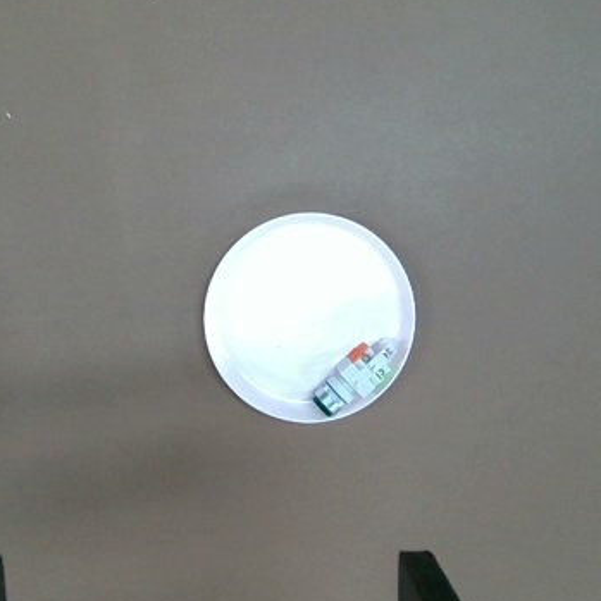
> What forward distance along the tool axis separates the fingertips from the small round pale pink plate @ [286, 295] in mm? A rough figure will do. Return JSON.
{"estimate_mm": 436}
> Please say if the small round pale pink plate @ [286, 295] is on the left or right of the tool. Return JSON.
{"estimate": "right"}
